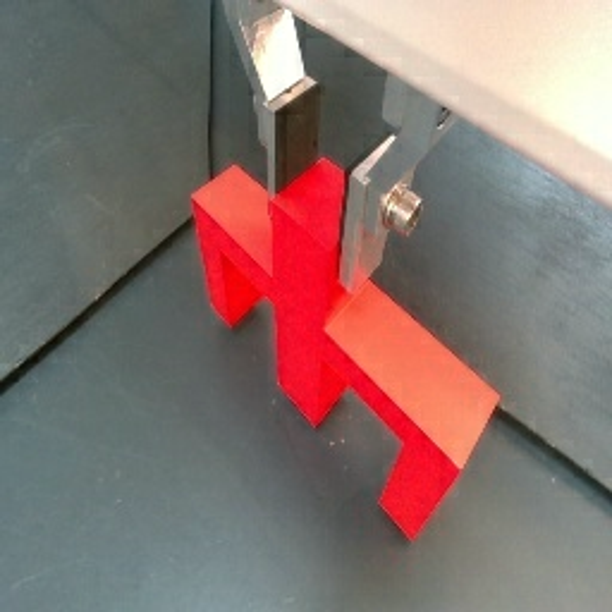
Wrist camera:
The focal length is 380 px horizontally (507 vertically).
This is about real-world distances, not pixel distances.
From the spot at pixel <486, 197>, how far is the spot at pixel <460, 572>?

15 centimetres

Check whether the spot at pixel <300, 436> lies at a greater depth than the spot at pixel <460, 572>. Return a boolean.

true

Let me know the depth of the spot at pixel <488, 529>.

19 centimetres

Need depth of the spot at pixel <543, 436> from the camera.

20 centimetres

